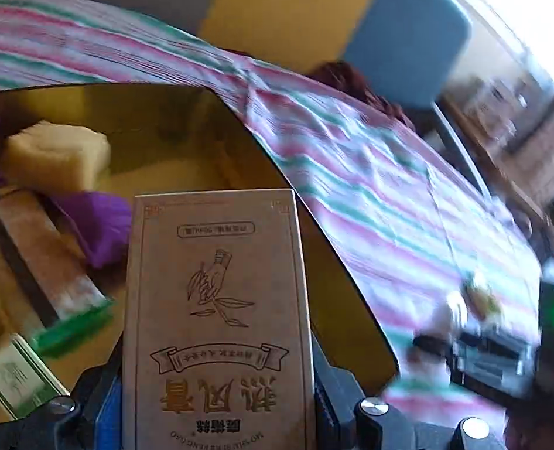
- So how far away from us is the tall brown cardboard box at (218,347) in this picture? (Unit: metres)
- 0.085 metres.
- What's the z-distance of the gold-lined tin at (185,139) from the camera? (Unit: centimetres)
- 31.5 centimetres.
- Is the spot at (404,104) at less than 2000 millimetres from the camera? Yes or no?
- Yes.
